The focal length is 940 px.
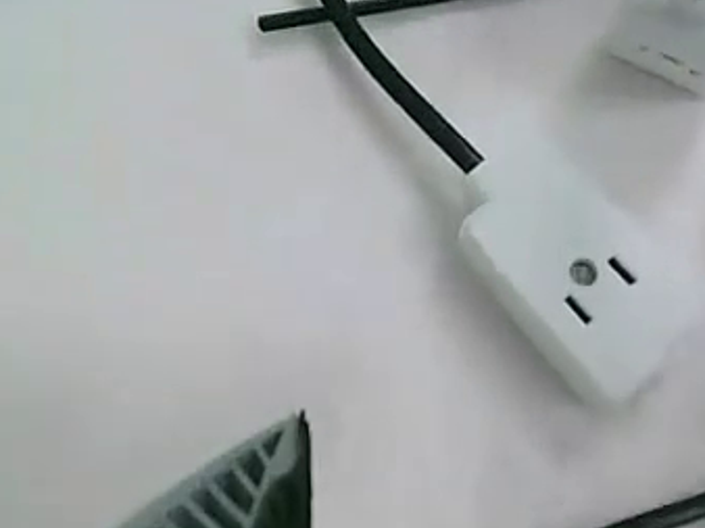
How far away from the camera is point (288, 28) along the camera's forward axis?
0.775 ft

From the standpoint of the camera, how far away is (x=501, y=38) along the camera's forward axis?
23.0 centimetres

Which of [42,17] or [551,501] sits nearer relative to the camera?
[551,501]

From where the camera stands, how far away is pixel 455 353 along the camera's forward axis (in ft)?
0.701

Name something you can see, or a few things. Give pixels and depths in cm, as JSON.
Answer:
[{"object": "white two-prong plug", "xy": [687, 26], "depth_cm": 19.4}, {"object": "white outlet socket", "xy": [574, 274], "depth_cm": 19.5}]

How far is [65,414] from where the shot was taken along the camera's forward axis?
0.219 metres

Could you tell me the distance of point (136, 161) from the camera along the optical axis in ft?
0.761

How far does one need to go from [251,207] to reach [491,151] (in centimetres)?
5.9

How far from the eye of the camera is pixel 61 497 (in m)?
0.215

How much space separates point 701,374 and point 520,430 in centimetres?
4.2

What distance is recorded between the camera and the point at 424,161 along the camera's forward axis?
0.737 ft

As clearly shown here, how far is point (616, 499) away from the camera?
0.203m

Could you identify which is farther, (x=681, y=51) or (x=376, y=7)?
(x=376, y=7)

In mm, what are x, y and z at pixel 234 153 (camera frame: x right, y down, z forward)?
(-29, -27, 230)

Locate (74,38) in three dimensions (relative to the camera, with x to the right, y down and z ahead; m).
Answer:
(-0.071, -0.057, 0.242)

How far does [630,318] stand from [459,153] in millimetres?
52

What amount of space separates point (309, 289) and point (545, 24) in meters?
0.086

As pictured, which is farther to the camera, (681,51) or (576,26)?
(576,26)
